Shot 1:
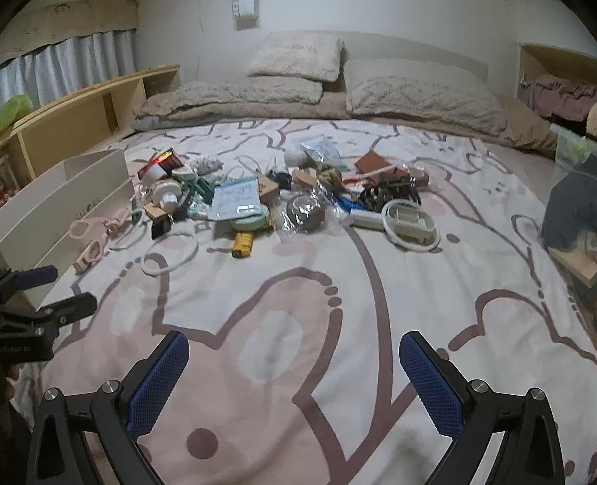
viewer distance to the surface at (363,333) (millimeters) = 187
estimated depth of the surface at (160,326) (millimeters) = 193
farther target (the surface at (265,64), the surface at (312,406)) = surface at (265,64)
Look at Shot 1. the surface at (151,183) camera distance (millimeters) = 385
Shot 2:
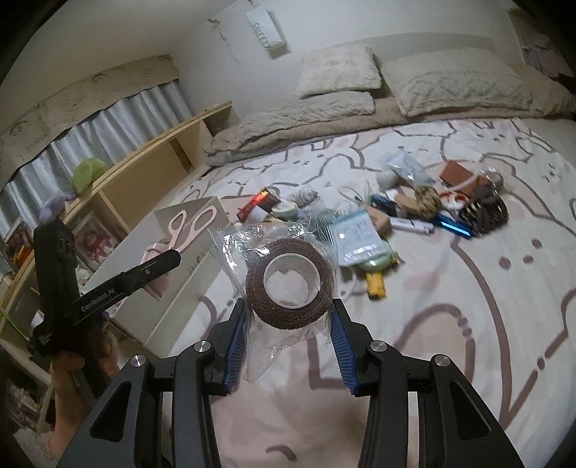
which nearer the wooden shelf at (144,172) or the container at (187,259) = container
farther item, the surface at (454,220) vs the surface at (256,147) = surface at (256,147)
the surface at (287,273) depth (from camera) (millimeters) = 109
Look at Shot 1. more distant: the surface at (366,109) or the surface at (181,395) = surface at (366,109)
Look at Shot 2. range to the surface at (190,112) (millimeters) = 1265
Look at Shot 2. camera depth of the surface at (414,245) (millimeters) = 275
